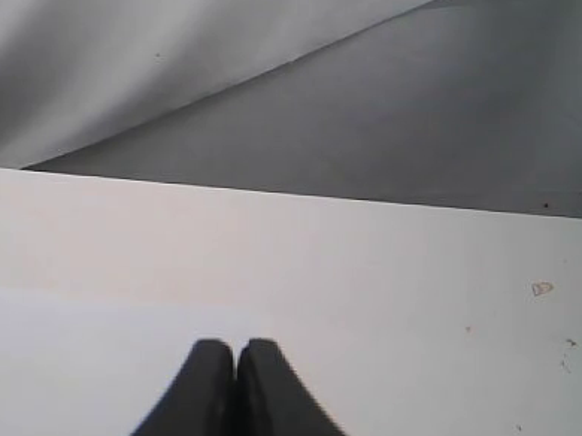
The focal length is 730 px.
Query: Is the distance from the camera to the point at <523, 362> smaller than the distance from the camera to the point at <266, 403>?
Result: no
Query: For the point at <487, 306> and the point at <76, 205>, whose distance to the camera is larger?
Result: the point at <76, 205>
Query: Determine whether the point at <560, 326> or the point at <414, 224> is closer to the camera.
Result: the point at <560, 326>
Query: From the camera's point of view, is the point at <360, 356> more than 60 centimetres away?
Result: no
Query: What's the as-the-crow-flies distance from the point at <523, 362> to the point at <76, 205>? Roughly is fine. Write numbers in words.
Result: forty-two centimetres
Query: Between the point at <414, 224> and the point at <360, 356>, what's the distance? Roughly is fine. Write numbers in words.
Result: twenty centimetres
